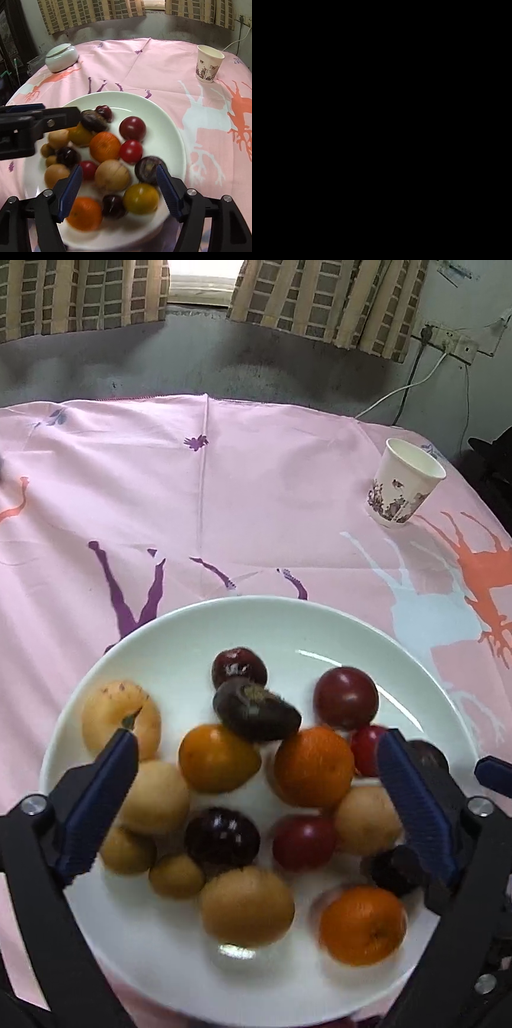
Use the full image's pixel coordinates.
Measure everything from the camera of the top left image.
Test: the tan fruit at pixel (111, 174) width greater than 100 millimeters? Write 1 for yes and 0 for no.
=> 0
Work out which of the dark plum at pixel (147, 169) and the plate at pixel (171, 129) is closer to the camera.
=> The dark plum, it seems.
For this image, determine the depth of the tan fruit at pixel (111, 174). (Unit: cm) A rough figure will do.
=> 14 centimeters.
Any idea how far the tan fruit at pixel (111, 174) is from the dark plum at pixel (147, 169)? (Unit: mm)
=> Close to 44 millimeters.
